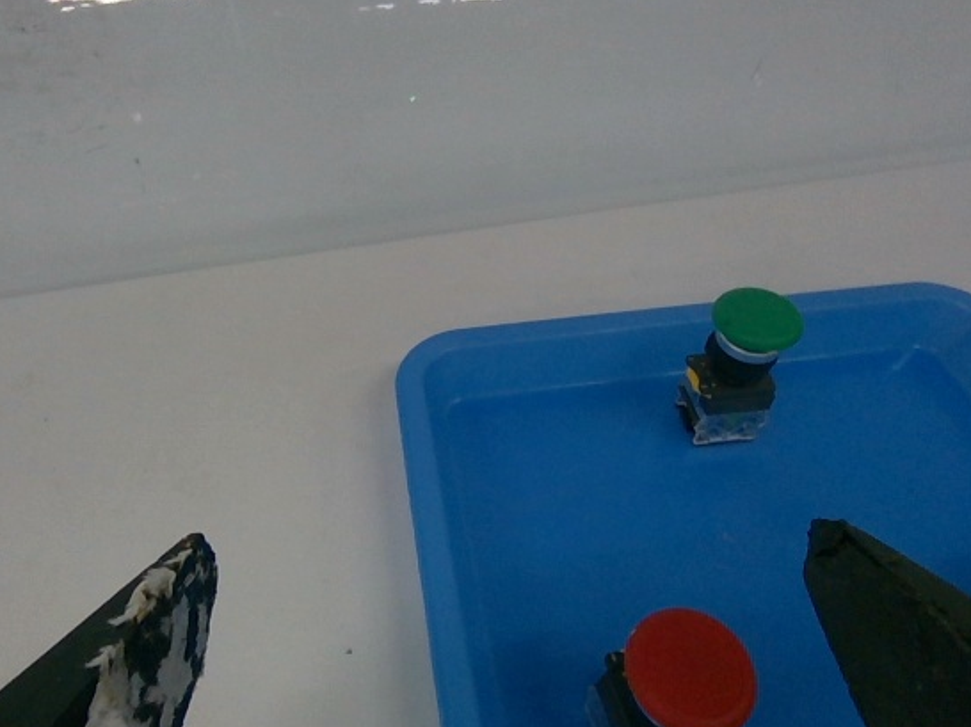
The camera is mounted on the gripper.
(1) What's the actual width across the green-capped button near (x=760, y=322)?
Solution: 3.8 cm
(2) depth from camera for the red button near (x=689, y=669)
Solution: 20.8 cm
